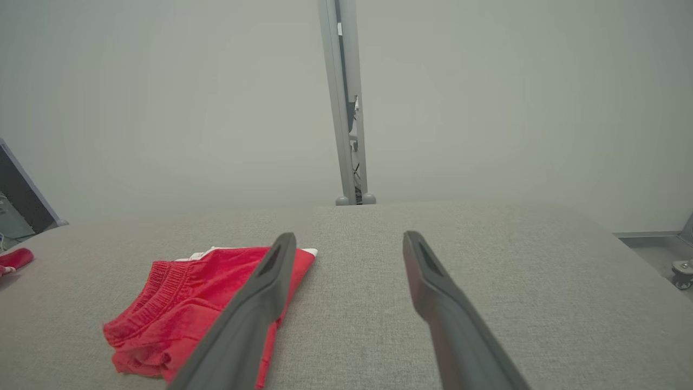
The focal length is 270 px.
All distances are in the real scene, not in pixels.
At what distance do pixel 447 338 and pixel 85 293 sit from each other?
0.45m

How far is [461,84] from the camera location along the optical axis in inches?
23.31

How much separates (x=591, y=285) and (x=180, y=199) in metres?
0.93

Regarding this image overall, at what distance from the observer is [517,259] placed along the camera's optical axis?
310 millimetres

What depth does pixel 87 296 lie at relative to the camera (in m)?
0.32

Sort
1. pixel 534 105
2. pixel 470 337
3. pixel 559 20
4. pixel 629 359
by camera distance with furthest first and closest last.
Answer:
pixel 534 105
pixel 559 20
pixel 629 359
pixel 470 337

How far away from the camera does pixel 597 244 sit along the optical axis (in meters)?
0.33

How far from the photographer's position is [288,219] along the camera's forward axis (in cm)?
44.5

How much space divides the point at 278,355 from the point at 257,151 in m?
0.59

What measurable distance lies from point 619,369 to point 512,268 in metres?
0.12

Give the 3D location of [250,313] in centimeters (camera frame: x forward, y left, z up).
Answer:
(7.0, 2.5, -2.5)

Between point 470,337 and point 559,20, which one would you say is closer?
point 470,337

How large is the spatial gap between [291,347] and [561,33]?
0.75 metres

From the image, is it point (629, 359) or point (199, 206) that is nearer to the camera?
point (629, 359)

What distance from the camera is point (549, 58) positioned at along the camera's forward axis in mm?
545

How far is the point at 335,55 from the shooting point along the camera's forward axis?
588 millimetres

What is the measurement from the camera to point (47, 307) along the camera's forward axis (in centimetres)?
31.3

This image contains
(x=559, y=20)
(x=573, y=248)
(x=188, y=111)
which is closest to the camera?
(x=573, y=248)

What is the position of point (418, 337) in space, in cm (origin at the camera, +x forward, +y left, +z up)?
(23.5, -6.4, -10.6)

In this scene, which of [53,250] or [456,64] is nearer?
[53,250]

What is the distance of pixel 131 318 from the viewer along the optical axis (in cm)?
22.2

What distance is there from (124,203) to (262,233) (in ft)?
2.29

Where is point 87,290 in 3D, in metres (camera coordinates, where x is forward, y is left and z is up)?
(0.334, 0.332, -0.093)
